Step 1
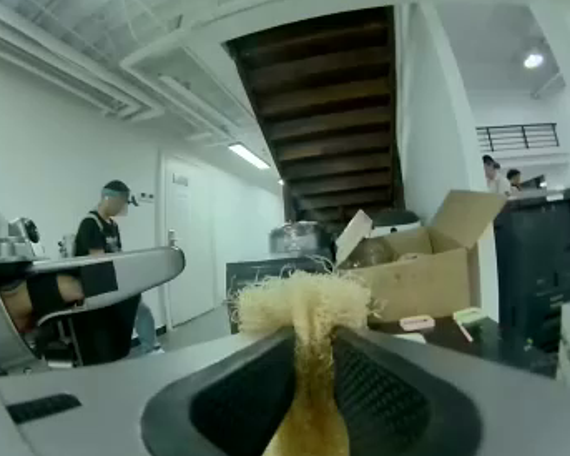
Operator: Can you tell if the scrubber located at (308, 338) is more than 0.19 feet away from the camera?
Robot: yes
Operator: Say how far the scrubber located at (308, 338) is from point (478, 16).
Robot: Estimated: 8.2 feet.
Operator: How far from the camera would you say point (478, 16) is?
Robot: Close to 4.0 feet.
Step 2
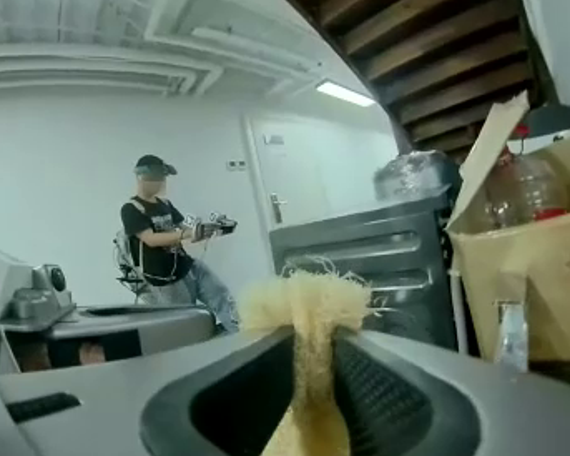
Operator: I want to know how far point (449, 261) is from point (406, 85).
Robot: Just about 5.6 feet.
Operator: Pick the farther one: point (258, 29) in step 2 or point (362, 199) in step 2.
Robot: That would be point (362, 199) in step 2.
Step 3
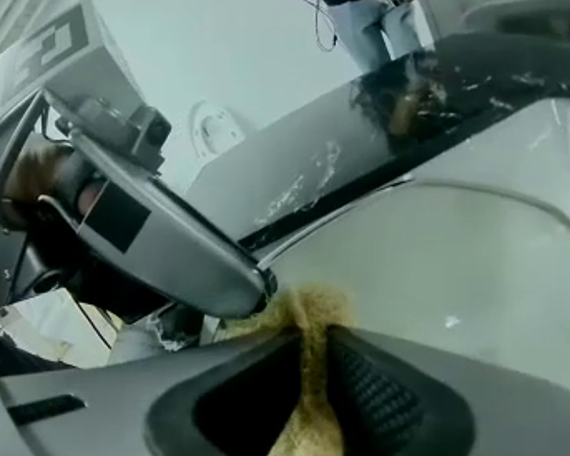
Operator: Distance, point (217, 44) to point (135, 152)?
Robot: Just about 6.9 feet.
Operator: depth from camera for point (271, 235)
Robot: The camera is 0.6 feet from point (271, 235).
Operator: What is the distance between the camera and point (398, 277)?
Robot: 0.6 feet from the camera.
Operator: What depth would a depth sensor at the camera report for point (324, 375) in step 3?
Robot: I'd say 0.4 feet.
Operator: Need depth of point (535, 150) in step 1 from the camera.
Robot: It's about 7.8 feet away.
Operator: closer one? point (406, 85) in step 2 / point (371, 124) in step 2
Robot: Should be point (406, 85) in step 2.
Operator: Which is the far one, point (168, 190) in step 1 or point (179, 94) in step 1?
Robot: Farther: point (168, 190) in step 1
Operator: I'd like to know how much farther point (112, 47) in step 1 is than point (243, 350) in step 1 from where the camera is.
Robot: About 4.9 feet.
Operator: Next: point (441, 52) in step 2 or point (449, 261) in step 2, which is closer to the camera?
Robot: It's point (449, 261) in step 2.
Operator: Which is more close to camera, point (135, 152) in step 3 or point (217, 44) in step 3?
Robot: Point (135, 152) in step 3 is nearer.
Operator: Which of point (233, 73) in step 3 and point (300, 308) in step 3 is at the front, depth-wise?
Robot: Point (300, 308) in step 3 is the nearer one.
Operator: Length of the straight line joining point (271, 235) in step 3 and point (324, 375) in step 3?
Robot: approx 0.3 feet
